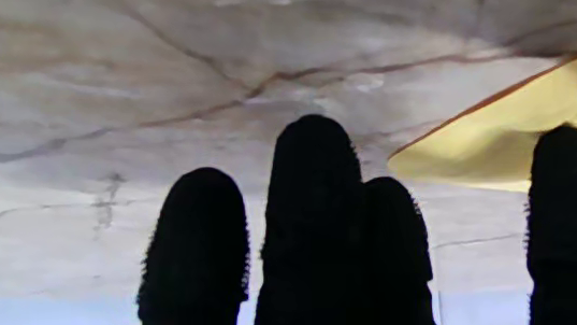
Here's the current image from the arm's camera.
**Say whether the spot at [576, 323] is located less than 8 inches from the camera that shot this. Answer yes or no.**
yes

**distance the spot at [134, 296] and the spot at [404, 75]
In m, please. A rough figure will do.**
0.30 meters

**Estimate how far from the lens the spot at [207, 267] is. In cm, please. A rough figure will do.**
11 centimeters

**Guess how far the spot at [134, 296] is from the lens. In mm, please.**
377 millimeters

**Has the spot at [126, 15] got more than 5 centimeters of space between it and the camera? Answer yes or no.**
yes

